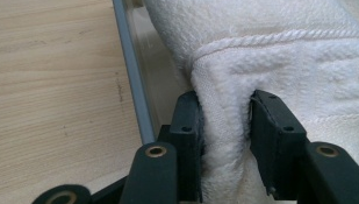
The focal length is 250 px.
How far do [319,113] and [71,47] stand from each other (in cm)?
20.6

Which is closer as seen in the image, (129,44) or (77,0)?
(129,44)

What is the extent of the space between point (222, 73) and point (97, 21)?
0.188 metres

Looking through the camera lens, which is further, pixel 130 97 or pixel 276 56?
pixel 130 97

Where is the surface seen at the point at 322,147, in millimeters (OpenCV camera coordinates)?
(41, 13, 69)

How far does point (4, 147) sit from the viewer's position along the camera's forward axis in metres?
0.185

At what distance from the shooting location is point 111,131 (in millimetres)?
191

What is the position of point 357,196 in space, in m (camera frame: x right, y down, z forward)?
(0.038, 0.020, 0.051)

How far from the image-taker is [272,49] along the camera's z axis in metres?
0.103

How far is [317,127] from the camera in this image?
108 millimetres

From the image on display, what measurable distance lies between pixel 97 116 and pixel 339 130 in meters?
0.161

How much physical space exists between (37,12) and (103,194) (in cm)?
24.3

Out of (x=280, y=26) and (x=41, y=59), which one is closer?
(x=280, y=26)

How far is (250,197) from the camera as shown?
91 millimetres

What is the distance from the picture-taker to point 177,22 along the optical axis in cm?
10.8

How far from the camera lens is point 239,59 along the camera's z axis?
0.324 ft

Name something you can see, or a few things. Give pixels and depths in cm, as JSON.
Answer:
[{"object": "towel", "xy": [303, 27], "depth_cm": 11.0}]

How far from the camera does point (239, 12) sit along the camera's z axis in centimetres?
10.7
